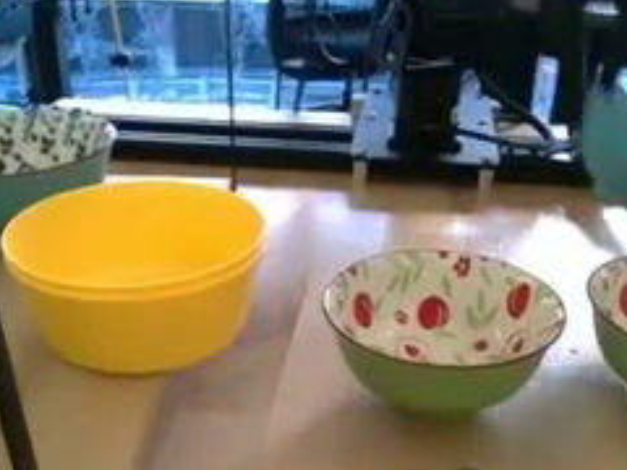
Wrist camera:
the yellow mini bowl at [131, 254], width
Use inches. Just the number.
3.9
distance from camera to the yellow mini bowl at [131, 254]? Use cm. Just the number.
43.7
